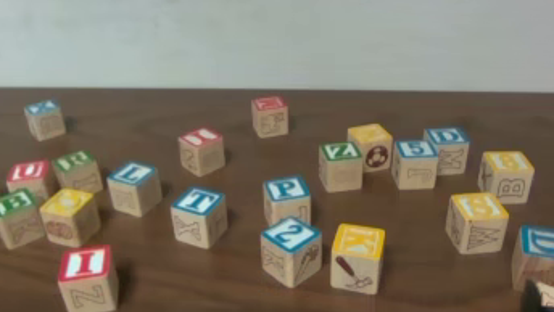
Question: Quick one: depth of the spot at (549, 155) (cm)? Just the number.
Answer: 48.1

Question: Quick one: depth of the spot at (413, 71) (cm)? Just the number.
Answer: 60.2

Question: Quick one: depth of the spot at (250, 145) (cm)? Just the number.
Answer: 50.8

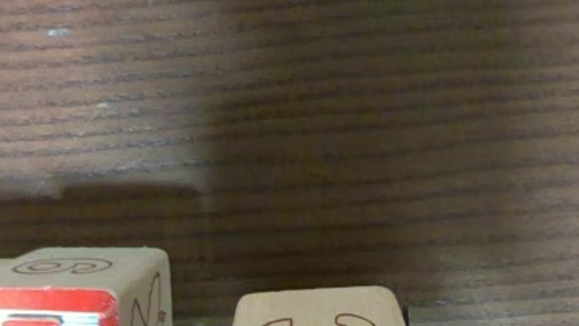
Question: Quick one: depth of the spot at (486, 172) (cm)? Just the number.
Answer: 10.7

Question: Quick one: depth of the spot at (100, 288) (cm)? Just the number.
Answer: 8.0

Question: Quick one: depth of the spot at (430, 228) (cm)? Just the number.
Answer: 10.8

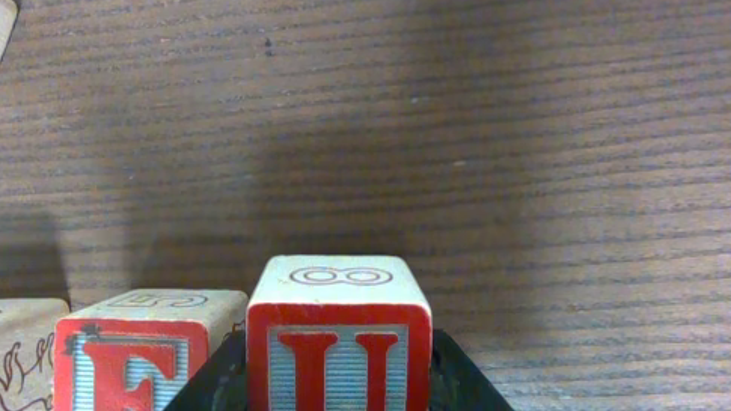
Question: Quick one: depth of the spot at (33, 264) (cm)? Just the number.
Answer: 11.7

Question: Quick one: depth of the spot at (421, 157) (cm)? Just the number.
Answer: 11.6

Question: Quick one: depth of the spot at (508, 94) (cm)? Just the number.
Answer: 11.5

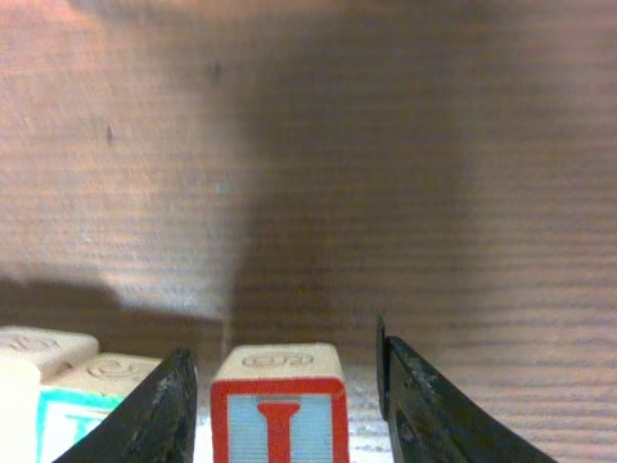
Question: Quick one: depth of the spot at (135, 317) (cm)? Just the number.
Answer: 12.1

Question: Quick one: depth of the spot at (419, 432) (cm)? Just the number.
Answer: 7.4

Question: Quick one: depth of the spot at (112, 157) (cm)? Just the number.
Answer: 12.3

